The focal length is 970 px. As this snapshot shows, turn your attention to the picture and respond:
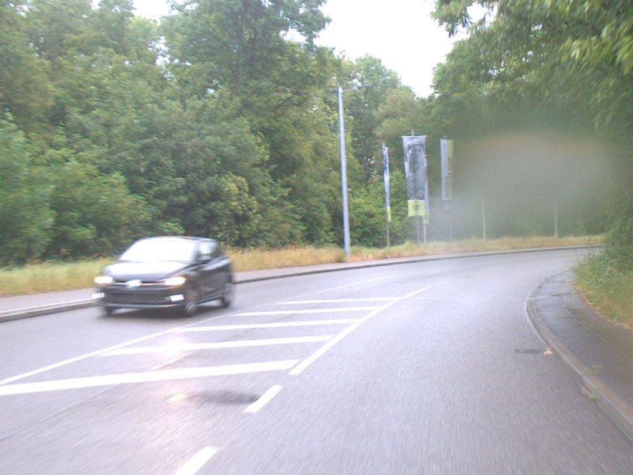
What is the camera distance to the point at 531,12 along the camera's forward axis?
13682 millimetres

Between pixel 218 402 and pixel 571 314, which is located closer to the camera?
pixel 218 402

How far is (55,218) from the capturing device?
34.0 metres

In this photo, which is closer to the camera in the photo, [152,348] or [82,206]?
[152,348]

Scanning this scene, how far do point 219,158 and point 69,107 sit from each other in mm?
7422

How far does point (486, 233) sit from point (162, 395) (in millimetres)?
68911

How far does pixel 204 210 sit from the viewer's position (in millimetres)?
42533

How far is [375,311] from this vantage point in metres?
19.9

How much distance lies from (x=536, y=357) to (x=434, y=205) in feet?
204

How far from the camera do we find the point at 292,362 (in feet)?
39.2

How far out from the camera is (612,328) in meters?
14.8

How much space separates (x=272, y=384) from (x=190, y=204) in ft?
109

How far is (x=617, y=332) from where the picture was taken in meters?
14.2

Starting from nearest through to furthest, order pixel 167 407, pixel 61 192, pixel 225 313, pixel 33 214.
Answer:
pixel 167 407
pixel 225 313
pixel 33 214
pixel 61 192

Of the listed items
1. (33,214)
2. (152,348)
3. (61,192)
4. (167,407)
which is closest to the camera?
(167,407)

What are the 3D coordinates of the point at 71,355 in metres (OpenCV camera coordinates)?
(-3.04, 1.39, 12.42)

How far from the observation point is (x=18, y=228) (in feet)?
105

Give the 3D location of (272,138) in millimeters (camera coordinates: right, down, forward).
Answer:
(-2343, -5044, 52213)

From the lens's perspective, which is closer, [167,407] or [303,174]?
[167,407]

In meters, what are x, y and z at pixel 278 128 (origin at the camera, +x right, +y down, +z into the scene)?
(-2.02, -5.60, 52.69)

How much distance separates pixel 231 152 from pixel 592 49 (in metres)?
33.7

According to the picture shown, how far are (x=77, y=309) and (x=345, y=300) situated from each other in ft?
21.1

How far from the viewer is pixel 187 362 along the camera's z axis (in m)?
11.8
